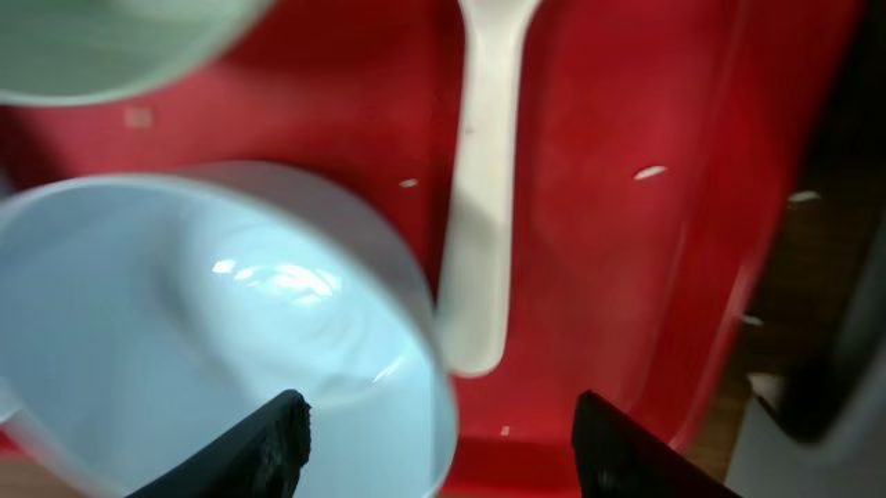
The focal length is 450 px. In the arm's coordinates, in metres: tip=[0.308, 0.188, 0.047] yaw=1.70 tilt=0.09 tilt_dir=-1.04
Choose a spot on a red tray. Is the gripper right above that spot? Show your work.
Red tray: pixel (679, 83)
Going straight down, the gripper lands at: (454, 279)
Error right in the image ≈ 0.056 m
Error up in the image ≈ 0.061 m
Image right, in the arm's axes = (cos(yaw), sin(yaw)) = (cos(1.70), sin(1.70)) = (-0.129, 0.992)
Image up, in the arm's axes = (-sin(yaw), cos(yaw)) = (-0.992, -0.129)
Move = error right * image right + error up * image up = 0.056 * (-0.129, 0.992) + 0.061 * (-0.992, -0.129) = (-0.068, 0.048) m
New position = tip + move = (0.308, 0.188) + (-0.068, 0.048) = (0.240, 0.236) m
Distance to move = sqrt((-0.068)^2 + 0.048^2) = 0.083 m
Lined up (within 0.02 m)? 0.083 >= 0.02, so no
